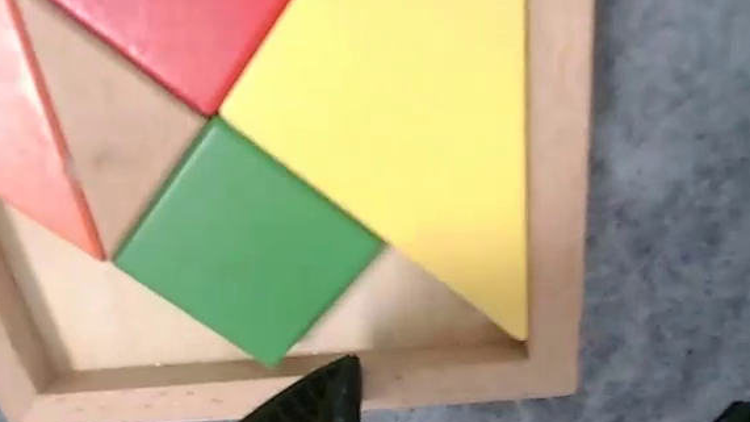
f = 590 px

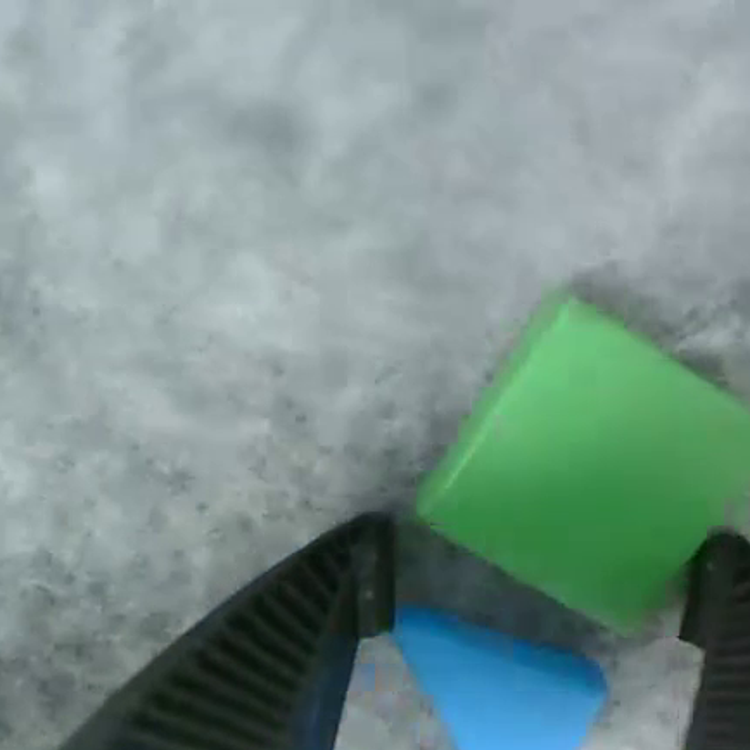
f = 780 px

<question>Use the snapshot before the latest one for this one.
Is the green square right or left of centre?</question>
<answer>left</answer>
